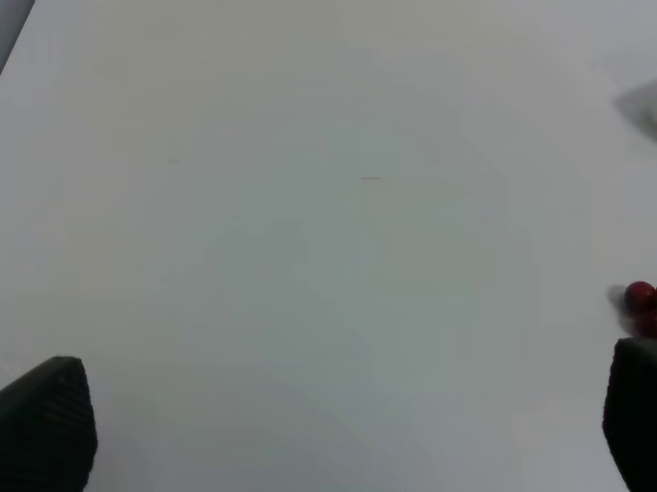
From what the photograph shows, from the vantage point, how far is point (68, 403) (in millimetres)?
110

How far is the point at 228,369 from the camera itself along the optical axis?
37.4cm

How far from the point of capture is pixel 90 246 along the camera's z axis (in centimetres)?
41.4

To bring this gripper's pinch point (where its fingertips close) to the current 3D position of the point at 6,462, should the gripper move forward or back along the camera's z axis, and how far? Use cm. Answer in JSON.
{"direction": "back", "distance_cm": 2.8}

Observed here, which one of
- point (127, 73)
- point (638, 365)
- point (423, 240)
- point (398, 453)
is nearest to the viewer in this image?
point (638, 365)

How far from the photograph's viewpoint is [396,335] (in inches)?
15.46

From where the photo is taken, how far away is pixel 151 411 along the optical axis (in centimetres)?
35.8

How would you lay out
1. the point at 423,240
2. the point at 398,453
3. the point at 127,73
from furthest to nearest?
the point at 127,73 → the point at 423,240 → the point at 398,453

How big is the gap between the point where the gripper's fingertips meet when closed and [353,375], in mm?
262

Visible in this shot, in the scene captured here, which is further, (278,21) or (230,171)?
(278,21)

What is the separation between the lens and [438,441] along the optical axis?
359mm

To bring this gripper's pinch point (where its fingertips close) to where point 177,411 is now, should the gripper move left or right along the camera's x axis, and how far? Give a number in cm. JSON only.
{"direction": "left", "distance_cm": 9.2}

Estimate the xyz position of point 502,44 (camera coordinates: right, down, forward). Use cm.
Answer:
(14.9, -17.8, 55.1)

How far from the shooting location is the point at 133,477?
33.8 centimetres

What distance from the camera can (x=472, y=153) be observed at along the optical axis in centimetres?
48.0

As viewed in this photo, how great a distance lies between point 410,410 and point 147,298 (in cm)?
17.6

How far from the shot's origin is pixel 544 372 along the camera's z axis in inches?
15.16

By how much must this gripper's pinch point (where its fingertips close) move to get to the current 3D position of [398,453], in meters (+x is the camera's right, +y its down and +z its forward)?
(0.034, 0.088, 0.233)

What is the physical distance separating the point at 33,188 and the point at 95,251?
7.2 cm

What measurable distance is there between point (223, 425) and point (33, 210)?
0.661 ft

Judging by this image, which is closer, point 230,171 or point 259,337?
point 259,337

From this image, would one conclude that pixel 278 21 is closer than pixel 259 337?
No

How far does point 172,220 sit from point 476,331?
0.21 metres

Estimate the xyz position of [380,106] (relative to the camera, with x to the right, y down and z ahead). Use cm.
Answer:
(3.9, -11.3, 50.1)

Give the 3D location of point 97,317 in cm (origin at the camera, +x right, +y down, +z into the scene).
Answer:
(-14.4, 4.3, 38.7)

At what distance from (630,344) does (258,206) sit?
34.8 cm
